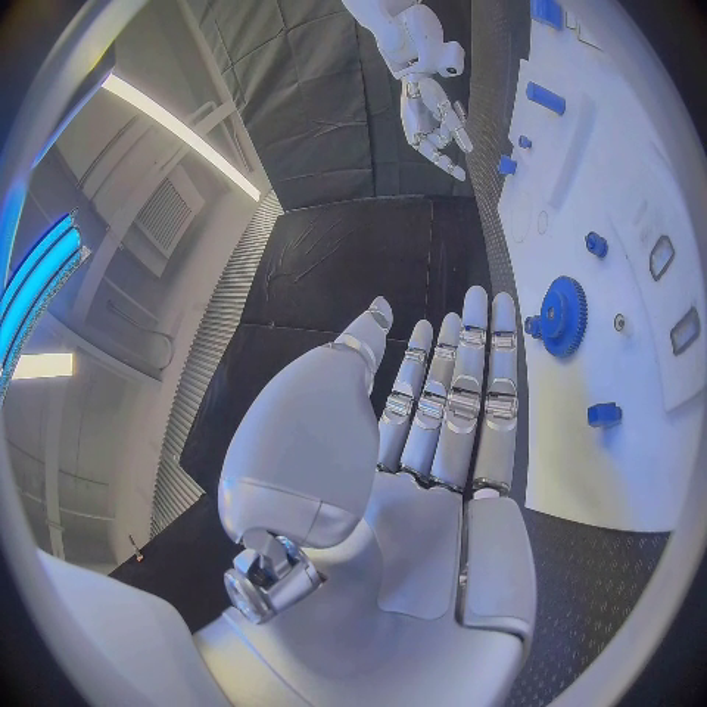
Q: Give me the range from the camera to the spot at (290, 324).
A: That's 90.0 centimetres.
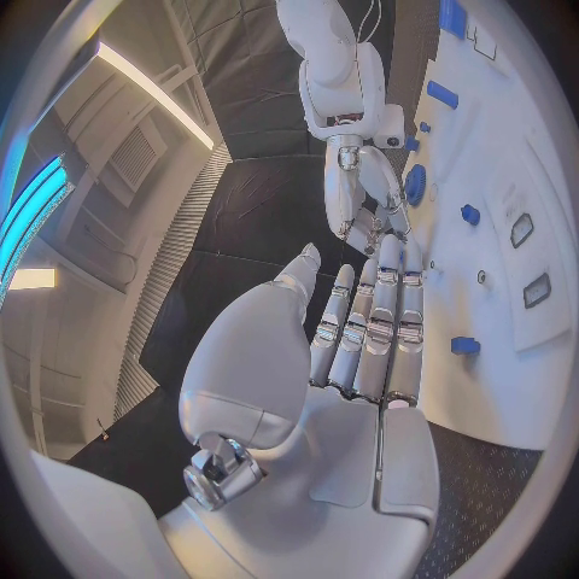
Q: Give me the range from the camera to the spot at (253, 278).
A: That's 82.2 centimetres.
